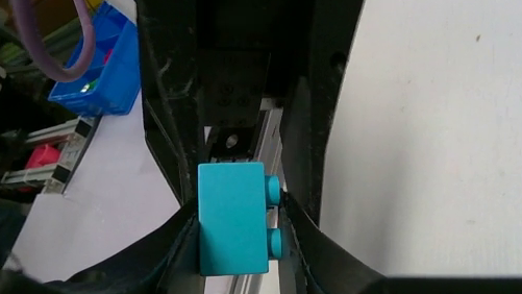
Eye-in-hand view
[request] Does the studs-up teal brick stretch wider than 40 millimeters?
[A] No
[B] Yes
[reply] [A]
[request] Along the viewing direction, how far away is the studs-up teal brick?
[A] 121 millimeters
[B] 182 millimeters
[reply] [A]
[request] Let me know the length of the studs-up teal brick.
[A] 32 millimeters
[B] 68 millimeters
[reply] [A]
